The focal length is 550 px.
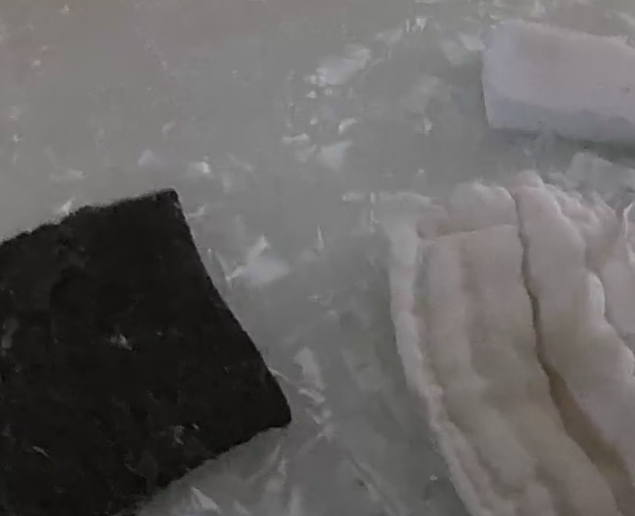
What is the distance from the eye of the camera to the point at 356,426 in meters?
0.132

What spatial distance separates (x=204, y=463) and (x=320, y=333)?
0.045 meters

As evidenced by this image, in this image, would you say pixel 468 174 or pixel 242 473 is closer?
pixel 242 473

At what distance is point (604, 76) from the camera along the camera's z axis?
0.180 metres

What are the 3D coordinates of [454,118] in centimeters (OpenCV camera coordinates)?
(4.5, -5.0, 18.5)

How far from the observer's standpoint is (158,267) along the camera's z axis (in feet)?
0.479

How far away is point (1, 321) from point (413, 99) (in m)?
0.150

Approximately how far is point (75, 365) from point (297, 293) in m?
0.063

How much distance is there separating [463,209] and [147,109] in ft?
0.383

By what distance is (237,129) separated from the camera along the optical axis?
180 millimetres

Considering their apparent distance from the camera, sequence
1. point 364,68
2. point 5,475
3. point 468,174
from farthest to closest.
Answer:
point 364,68 > point 468,174 > point 5,475

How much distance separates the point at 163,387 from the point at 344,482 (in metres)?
0.050

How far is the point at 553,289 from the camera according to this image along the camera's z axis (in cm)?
13.0

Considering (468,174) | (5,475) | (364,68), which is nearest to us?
(5,475)

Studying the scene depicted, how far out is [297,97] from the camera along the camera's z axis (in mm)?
188

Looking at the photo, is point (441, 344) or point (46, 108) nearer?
point (441, 344)

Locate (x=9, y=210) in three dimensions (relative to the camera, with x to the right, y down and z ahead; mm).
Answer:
(-105, -20, 166)

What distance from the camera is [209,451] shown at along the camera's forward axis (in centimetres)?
12.3

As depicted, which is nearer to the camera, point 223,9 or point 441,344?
point 441,344

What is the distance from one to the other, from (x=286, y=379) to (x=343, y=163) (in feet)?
0.235

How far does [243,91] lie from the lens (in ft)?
0.622

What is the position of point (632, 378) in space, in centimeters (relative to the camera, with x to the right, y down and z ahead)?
(7.9, 2.9, 12.1)

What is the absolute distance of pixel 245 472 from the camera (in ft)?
0.414
